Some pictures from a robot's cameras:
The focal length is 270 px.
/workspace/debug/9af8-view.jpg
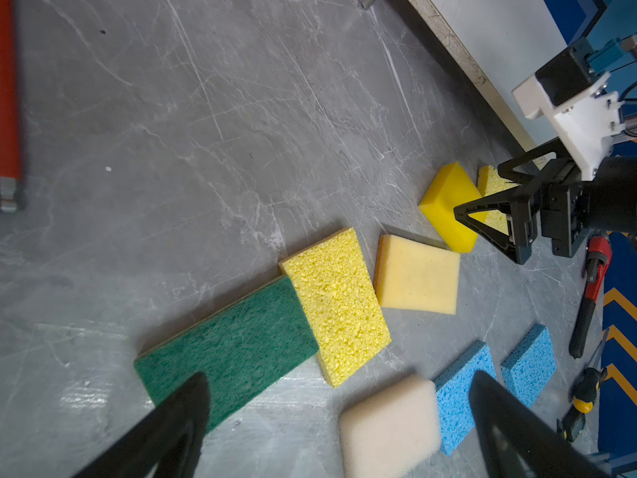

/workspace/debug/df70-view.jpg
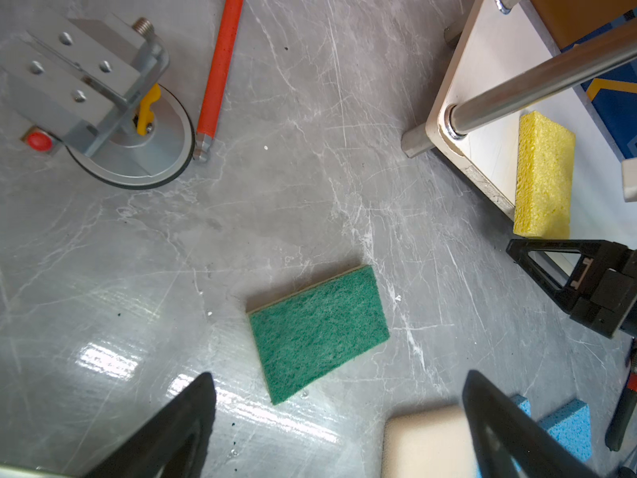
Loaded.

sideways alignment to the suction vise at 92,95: 4 inches left
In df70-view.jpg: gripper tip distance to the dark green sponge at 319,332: 5 inches
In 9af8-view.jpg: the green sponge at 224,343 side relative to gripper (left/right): left
